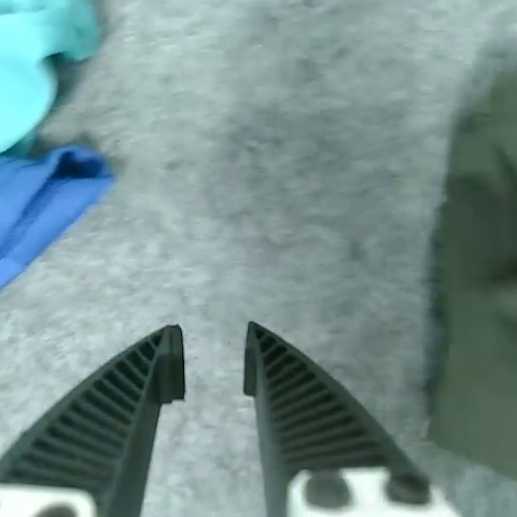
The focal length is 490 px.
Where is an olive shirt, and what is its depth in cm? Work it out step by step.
Location: (504, 270)
Edges: (492, 89), (492, 467)
Size in the image = 467 - 89 = 378 px
Physical size ≈ 14.5 cm
Depth = focal length * physical size / size in the image = 490 * 14.5 / 378 = 18.8 cm
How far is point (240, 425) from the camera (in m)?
0.204
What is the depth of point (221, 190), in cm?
19.9
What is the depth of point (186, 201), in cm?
20.0
